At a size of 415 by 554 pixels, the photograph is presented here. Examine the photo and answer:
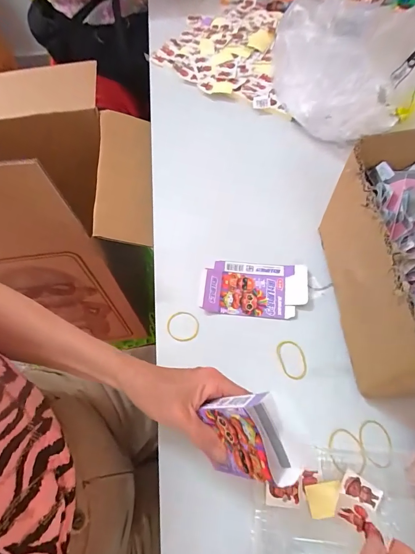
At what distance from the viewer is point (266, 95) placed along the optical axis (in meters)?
0.660

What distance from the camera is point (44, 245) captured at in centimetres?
55.9

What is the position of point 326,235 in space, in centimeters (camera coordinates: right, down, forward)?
(17.5, -6.0, 50.3)

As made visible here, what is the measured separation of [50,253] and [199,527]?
1.501ft

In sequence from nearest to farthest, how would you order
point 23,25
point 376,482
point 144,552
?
point 376,482 < point 144,552 < point 23,25

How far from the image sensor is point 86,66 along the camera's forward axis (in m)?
0.744

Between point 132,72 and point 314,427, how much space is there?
99.8cm

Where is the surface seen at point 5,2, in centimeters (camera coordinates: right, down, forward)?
(-88.2, -119.0, 150.2)

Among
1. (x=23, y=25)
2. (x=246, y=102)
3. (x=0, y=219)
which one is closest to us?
(x=0, y=219)

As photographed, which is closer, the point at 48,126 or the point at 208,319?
the point at 208,319

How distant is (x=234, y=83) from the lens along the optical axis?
0.696 m

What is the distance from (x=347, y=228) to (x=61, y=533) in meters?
0.446

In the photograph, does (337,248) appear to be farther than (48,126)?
No

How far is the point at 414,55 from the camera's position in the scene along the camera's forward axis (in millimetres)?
572

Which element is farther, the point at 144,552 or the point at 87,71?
the point at 87,71

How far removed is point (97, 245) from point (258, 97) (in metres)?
0.420

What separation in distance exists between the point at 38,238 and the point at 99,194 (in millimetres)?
290

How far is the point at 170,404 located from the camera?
30.8cm

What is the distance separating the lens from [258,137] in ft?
2.288

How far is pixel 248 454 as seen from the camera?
0.278m

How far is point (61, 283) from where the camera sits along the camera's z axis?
2.164ft

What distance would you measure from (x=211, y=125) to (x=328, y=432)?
0.624 meters

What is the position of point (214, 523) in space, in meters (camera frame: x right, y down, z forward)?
(0.007, 0.263, 0.346)
